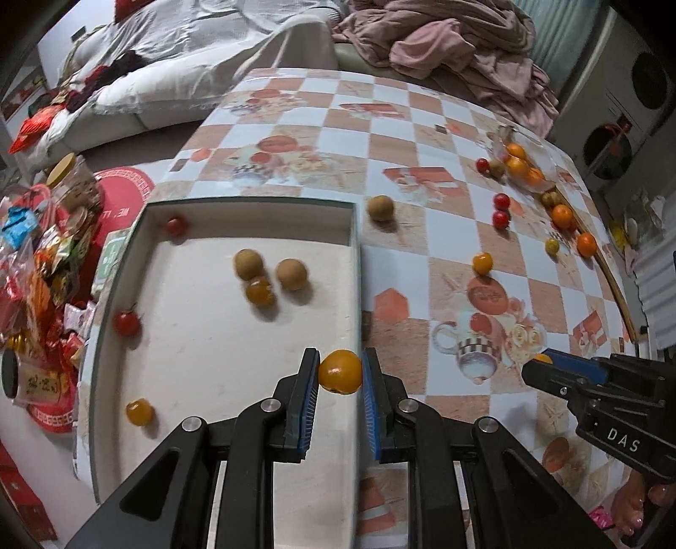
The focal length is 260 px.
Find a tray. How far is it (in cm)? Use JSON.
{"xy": [210, 355], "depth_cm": 18.0}
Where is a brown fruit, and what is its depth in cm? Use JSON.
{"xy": [247, 262], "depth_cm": 19.2}
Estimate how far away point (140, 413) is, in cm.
13.7
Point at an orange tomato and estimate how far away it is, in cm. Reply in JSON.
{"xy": [339, 372], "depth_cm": 11.1}
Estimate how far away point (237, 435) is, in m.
0.064
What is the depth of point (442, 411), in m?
0.185
